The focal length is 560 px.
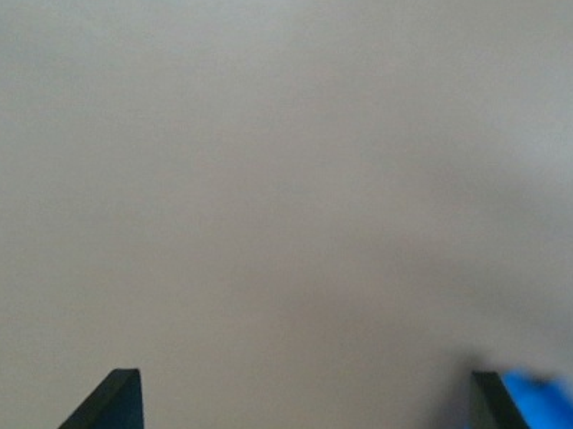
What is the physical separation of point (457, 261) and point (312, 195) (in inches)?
6.75

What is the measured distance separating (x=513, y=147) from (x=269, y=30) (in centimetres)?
27.3

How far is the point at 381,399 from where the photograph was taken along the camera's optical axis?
634 mm

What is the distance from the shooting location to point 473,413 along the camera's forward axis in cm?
14.7

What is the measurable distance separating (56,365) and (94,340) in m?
0.06

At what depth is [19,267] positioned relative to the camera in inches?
24.99

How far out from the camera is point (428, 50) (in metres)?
0.53

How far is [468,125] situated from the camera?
1.801 ft

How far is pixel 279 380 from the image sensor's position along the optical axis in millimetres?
639

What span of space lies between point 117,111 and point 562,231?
1.574 feet

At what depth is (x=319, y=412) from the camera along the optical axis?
645 millimetres

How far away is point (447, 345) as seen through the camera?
610 mm

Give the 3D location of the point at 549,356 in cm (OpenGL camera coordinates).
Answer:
(29.4, -16.0, -60.1)

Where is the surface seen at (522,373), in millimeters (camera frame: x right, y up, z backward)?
(266, -180, -609)

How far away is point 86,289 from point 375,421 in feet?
1.17

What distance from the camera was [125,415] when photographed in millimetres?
149

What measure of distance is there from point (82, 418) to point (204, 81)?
0.47m

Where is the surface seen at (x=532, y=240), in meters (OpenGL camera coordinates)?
(0.262, -0.028, -0.572)
